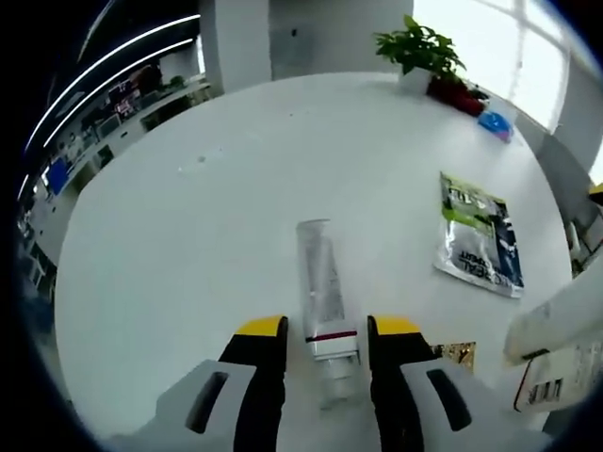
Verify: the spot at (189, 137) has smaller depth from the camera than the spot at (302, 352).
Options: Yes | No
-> No
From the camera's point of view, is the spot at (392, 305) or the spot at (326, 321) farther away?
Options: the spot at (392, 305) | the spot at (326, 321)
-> the spot at (392, 305)
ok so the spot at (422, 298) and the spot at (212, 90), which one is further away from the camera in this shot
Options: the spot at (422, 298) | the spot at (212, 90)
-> the spot at (212, 90)
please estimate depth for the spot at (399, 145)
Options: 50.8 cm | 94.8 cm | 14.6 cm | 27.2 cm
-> 27.2 cm
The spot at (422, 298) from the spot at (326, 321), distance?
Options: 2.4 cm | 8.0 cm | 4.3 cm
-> 8.0 cm
